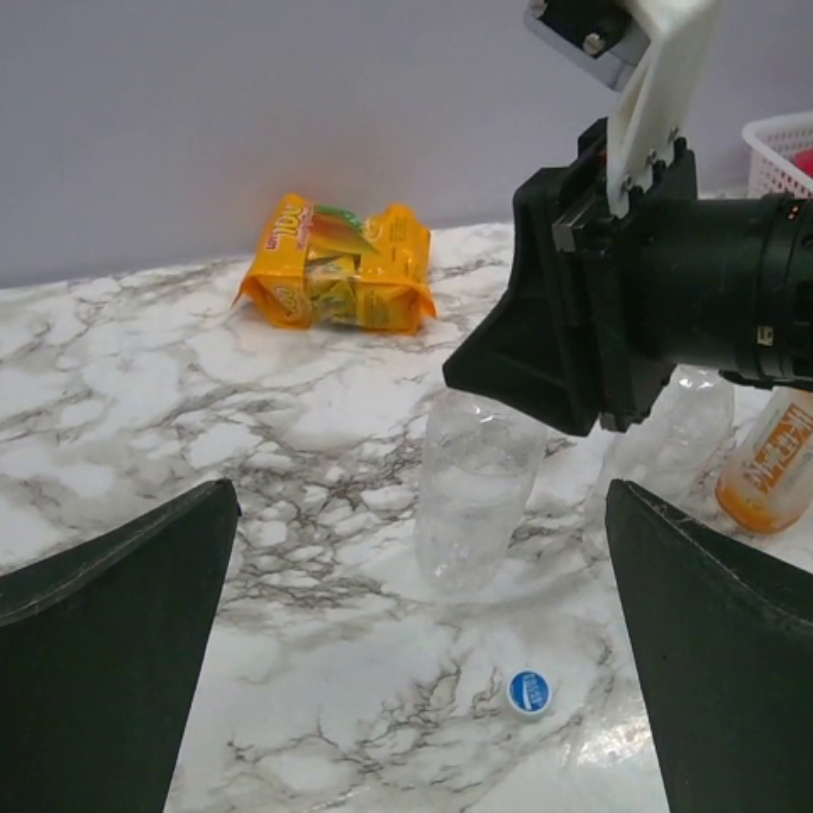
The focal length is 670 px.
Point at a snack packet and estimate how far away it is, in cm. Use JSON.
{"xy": [334, 266], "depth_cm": 60.2}
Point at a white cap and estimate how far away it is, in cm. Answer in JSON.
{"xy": [527, 690], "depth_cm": 41.5}
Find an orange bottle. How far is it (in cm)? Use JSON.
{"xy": [805, 432], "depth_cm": 42.5}
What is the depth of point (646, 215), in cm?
21.2
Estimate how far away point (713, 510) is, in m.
0.527
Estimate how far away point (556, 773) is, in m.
0.397
